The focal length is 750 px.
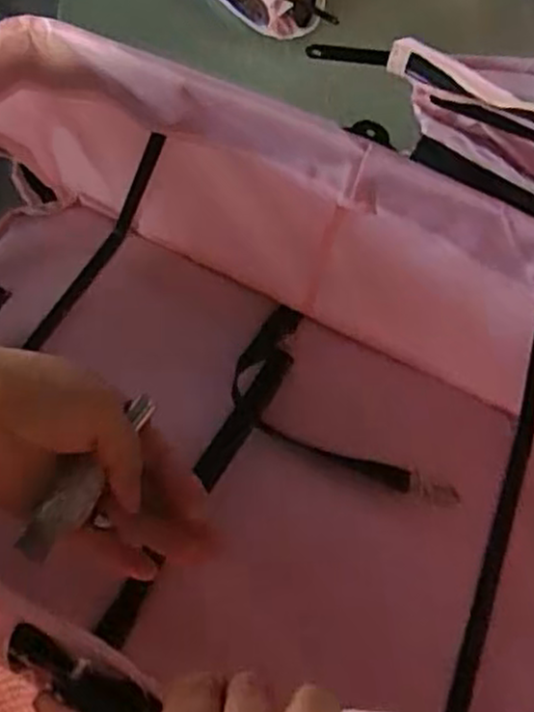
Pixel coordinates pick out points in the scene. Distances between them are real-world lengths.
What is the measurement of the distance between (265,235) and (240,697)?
368 millimetres

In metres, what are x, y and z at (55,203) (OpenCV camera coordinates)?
(-0.196, -0.141, 0.664)

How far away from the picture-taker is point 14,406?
0.361 meters

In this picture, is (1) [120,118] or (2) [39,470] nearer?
(2) [39,470]

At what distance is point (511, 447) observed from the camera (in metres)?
0.615

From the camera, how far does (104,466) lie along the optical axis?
38.7 centimetres

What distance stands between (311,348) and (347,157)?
7.80 inches

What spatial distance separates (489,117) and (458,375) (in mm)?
237

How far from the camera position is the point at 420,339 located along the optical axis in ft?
2.021

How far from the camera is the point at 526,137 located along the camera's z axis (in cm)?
45.1

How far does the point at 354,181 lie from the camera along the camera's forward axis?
0.480m

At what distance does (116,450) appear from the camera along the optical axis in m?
0.390

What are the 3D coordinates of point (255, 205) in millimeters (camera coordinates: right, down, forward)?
(-9, -117, 565)

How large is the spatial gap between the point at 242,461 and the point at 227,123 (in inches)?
10.02

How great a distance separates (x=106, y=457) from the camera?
38.7 centimetres

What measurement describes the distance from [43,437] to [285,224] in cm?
27.8

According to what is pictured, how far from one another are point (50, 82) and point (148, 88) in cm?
8.4

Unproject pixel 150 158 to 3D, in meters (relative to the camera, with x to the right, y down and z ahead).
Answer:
(-0.091, -0.156, 0.564)

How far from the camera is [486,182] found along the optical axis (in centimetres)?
46.1
